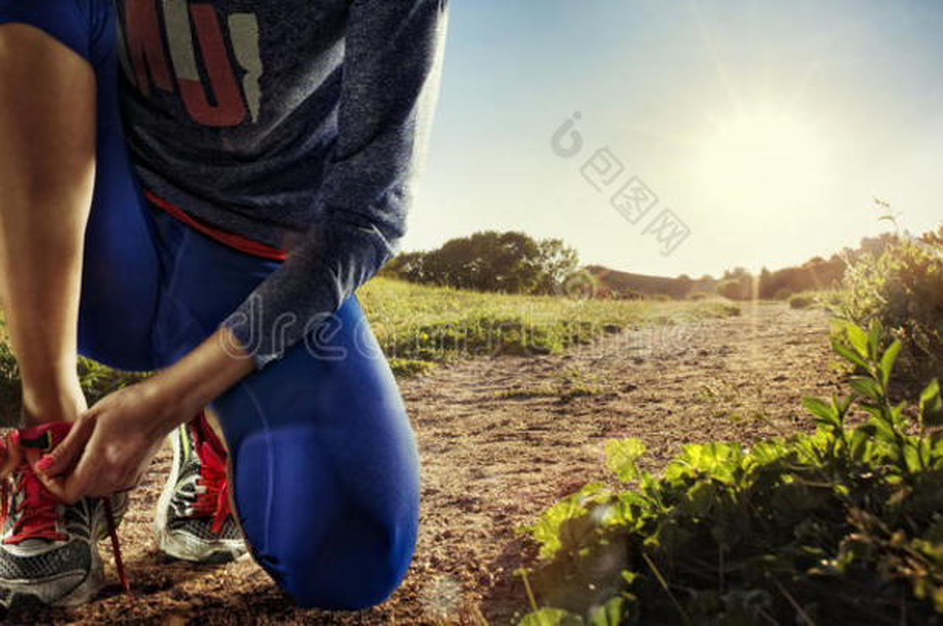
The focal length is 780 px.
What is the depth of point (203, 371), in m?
0.649
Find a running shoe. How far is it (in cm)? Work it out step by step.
Pixel: (198, 500)
Endpoints: (194, 419), (201, 561)
Size in pixels = sqrt((201 - 194)^2 + (561 - 419)^2) = 142 px
Physical size ≈ 15.2 cm
Distance from the camera = focal length * physical size / size in pixels = 780 * 15.2 / 142 = 83.5 cm
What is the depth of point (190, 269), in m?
0.756
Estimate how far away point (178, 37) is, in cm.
71.2
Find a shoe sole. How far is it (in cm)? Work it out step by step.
Pixel: (181, 541)
Endpoints: (170, 436), (211, 563)
Size in pixels = sqrt((211 - 170)^2 + (563 - 436)^2) = 133 px
Physical size ≈ 13.8 cm
Distance from the camera = focal length * physical size / size in pixels = 780 * 13.8 / 133 = 80.9 cm
